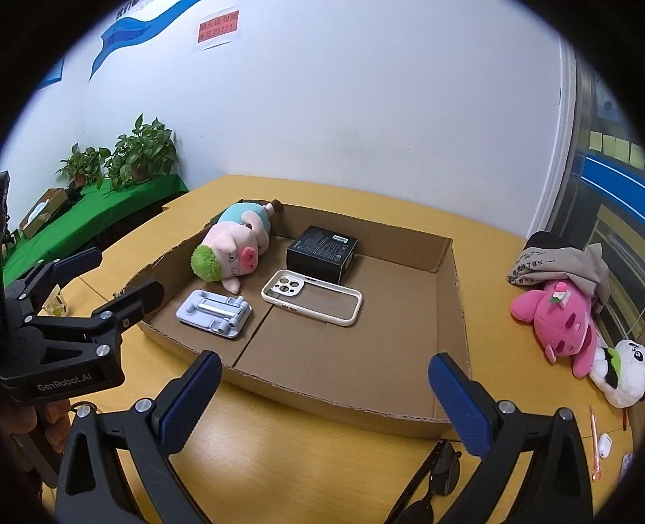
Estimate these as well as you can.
Query: Is the white phone case at (313,296) located more distant from the camera compared to the grey phone stand at (213,312)? (yes/no)
Result: yes
Query: I need to know which of the pig plush at (229,254) and the black box at (322,252) is farther from the camera.
Result: the black box
Query: Which of the two, the spot at pixel (277,190) or the spot at pixel (354,397), is further from the camera?
Result: the spot at pixel (277,190)
Query: How far is the shallow cardboard box at (451,282) from me, looking through this camera? [millimeters] No need to be exact. Write numbers in words.
Result: three hundred forty-eight millimetres
Query: how far away is the spot at pixel (414,103) from the camera in this shot
[millimeters] No need to be exact. Write numbers in words.
Result: six hundred thirty millimetres
